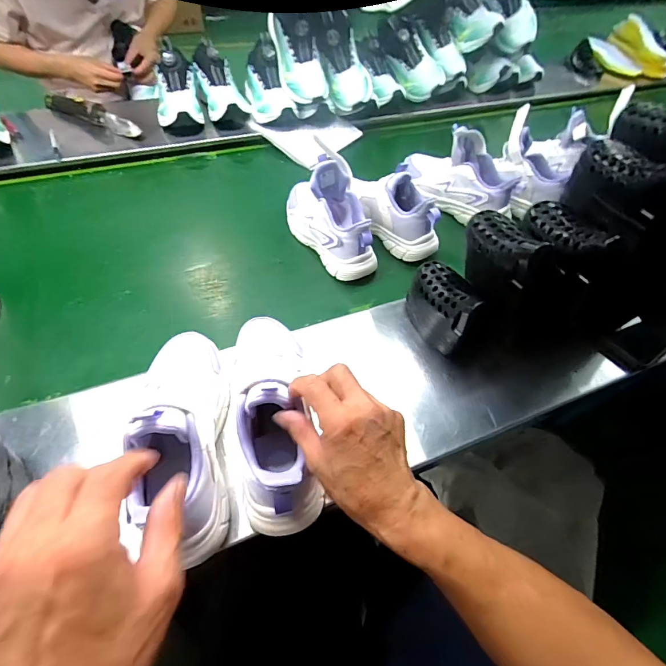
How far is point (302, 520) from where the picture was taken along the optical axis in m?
0.372

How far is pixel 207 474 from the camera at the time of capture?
0.349 metres

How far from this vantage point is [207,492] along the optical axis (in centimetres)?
36.0

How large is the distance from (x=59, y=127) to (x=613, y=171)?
1340 millimetres

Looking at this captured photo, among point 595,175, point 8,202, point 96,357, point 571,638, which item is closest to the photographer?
point 571,638

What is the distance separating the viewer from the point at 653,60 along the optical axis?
1.137m

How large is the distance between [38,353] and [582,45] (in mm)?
1715

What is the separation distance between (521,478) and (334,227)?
2.945 ft

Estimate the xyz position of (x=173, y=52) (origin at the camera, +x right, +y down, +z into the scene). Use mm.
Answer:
(-332, -584, 826)

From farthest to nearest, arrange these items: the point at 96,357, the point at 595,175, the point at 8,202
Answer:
1. the point at 8,202
2. the point at 96,357
3. the point at 595,175

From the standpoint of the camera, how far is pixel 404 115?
98.7 cm

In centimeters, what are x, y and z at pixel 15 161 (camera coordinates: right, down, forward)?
(-64.0, -34.5, 80.1)

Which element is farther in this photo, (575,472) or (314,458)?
(575,472)

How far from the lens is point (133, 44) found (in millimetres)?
1056

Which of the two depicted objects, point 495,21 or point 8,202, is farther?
point 495,21

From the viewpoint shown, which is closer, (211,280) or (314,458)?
(314,458)

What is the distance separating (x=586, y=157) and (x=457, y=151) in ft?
0.824

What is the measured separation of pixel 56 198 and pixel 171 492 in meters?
0.794

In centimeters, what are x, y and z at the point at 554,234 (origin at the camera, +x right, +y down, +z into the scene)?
(26.5, -11.7, 46.1)

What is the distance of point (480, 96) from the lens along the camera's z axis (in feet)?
3.452

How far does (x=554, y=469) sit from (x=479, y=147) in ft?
2.779

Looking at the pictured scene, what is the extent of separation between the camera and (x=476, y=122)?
0.988 meters

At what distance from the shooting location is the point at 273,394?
34.3 centimetres
